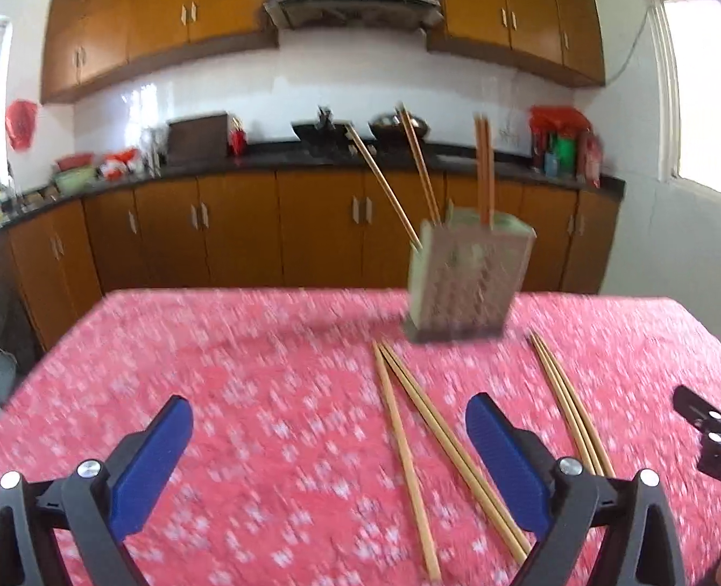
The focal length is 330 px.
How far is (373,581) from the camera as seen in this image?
5.85 inches

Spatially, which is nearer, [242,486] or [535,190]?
[242,486]

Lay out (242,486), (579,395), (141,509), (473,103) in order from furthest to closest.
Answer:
(473,103), (579,395), (242,486), (141,509)

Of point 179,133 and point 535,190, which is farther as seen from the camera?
point 179,133

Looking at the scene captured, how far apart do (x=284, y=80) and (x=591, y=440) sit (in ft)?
6.90

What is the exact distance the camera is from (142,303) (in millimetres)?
441

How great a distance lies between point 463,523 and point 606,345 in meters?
0.38

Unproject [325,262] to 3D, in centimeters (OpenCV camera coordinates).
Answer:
(-16.7, -14.7, 157.4)

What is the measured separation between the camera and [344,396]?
308 millimetres

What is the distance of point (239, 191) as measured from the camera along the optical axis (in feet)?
4.54

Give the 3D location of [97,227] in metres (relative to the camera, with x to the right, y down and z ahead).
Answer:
(-1.437, -0.384, 1.376)

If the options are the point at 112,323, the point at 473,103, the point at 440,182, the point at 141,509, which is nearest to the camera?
the point at 141,509

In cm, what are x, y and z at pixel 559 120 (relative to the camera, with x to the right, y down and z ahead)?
(127.4, -108.6, 159.2)

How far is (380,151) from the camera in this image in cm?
154.8

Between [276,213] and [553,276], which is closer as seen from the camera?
[276,213]

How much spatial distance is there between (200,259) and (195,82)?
47.23 inches

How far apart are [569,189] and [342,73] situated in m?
1.43

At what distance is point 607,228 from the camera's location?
154.2 cm

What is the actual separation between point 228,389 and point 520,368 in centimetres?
32.8

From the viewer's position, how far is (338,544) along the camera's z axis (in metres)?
0.17

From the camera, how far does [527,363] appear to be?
36.3 cm

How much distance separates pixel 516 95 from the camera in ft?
5.68

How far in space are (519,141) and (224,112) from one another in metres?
1.89
